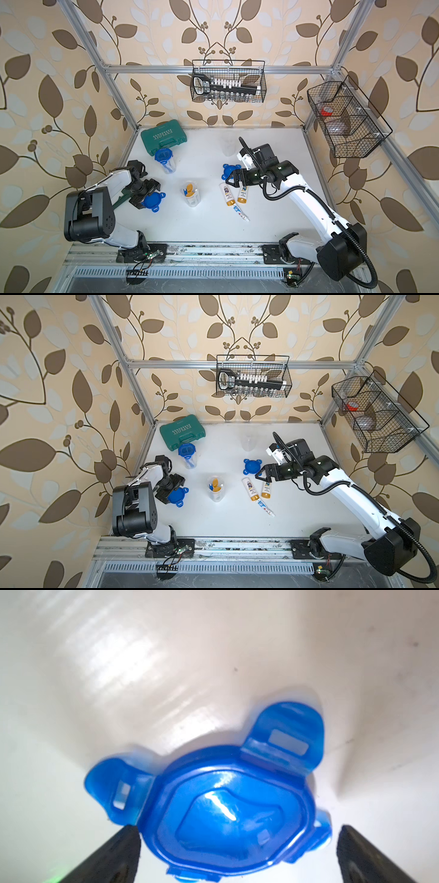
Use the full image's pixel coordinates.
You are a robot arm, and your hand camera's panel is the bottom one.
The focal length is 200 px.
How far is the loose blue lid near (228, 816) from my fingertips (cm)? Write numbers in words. one centimetre
